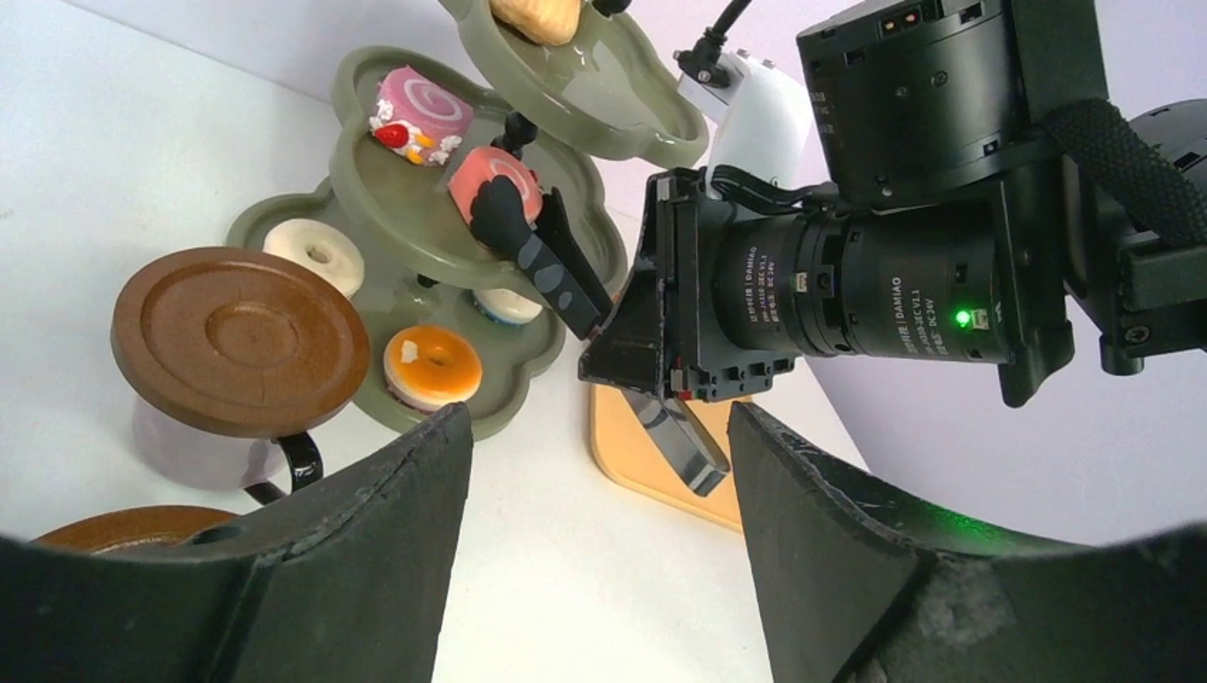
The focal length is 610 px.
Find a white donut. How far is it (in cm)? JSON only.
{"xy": [303, 241], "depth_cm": 42.9}
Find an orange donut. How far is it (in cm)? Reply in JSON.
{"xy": [433, 363], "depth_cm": 42.8}
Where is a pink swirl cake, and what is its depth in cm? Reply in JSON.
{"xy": [420, 121], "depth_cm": 36.2}
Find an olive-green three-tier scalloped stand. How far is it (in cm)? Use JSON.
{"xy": [588, 106], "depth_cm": 32.6}
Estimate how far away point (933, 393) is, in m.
0.815
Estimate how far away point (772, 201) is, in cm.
25.0
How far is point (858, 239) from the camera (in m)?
0.207
